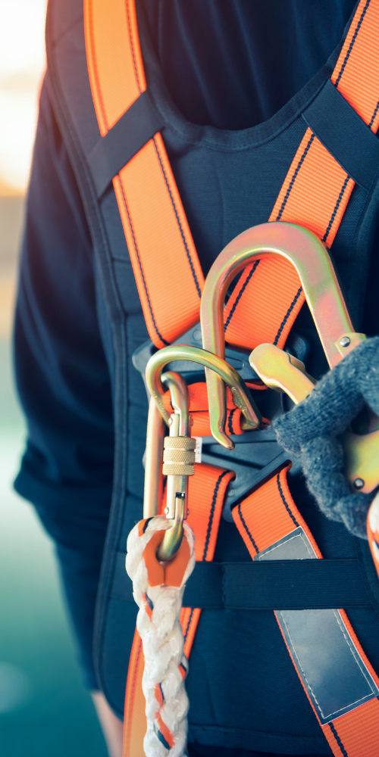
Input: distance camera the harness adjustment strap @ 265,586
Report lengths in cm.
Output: Roughly 55.1 centimeters.
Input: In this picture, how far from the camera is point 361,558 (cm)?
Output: Roughly 52.1 centimeters.
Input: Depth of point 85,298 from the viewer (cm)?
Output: Somewhere near 75.2 centimeters.
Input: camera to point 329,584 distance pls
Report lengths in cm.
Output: 52.6 centimeters.
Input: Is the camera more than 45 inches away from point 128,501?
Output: Nope.
